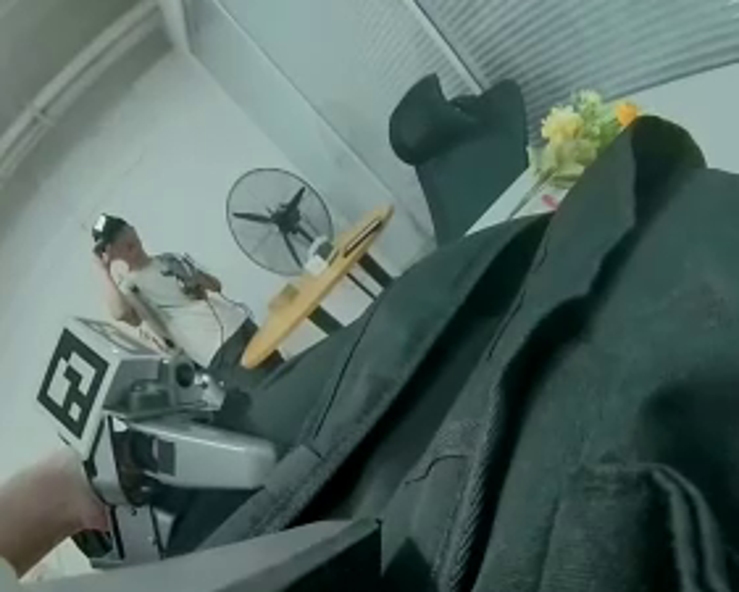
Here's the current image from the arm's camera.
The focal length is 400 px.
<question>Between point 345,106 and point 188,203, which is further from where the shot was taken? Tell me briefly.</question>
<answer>Comparing how far point 188,203 and point 345,106 are from the camera, the farther is point 188,203.</answer>
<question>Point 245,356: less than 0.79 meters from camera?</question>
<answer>no</answer>
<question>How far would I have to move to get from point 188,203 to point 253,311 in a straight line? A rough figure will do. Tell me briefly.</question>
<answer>The direct distance between point 188,203 and point 253,311 works out to 0.9 meters.</answer>
